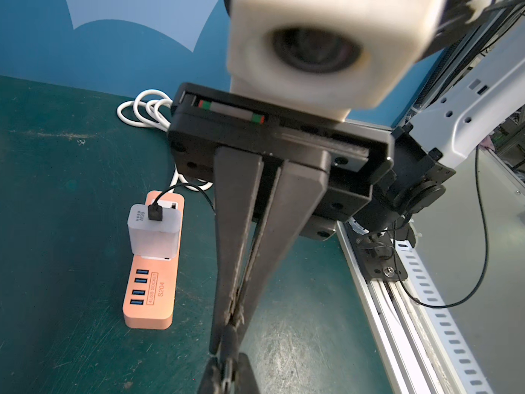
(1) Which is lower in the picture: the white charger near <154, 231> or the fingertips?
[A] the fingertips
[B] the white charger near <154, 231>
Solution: [A]
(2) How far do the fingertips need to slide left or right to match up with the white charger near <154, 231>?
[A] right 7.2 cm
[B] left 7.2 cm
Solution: [B]
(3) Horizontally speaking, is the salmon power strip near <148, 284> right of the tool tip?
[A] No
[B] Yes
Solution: [A]
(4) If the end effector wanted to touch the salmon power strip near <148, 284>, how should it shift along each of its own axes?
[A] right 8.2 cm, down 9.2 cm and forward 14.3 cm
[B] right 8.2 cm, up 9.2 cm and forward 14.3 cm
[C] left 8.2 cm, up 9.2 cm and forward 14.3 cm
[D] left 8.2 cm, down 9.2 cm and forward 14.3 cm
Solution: [D]
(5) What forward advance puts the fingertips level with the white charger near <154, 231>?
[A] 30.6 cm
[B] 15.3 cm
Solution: [B]
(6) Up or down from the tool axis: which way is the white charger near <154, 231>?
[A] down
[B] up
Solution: [A]
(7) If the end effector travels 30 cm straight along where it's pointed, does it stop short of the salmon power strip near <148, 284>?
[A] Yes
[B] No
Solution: [B]
